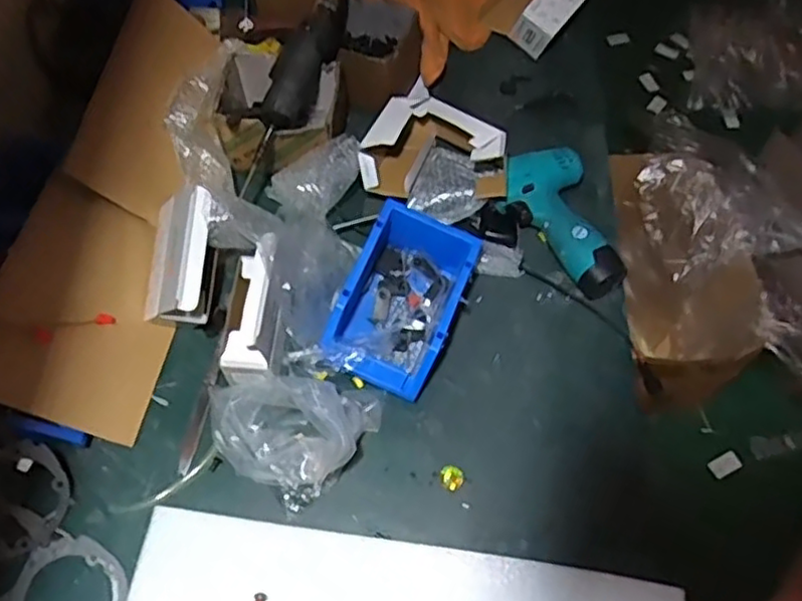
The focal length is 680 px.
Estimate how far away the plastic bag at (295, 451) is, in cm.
65.8
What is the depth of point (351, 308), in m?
0.683
